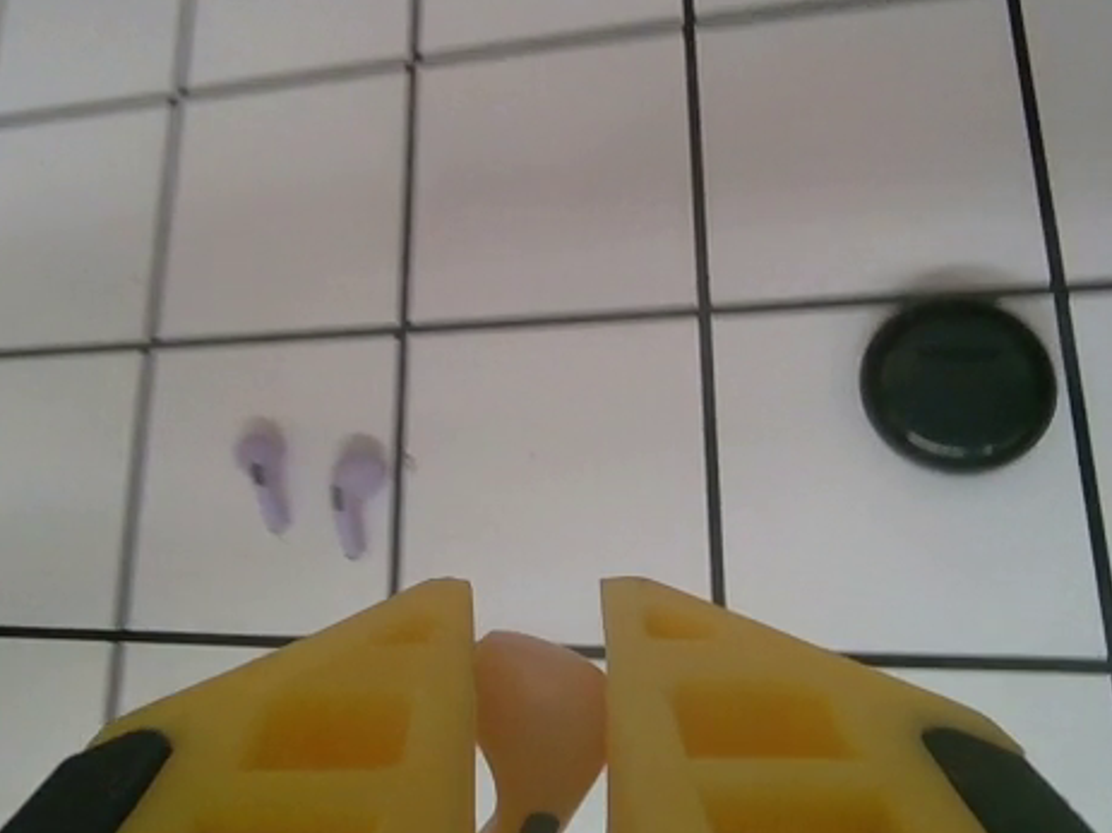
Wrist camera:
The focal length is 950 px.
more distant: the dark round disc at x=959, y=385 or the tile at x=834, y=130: the tile
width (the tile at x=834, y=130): 94 mm
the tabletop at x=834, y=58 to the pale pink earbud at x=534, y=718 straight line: 261 mm
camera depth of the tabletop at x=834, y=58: 304 mm
